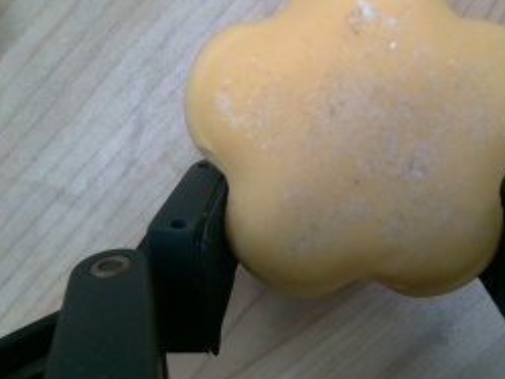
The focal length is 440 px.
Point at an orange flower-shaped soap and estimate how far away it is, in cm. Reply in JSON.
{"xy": [370, 100], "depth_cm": 6.9}
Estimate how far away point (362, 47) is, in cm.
6.9
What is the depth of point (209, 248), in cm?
7.4
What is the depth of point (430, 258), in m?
0.074
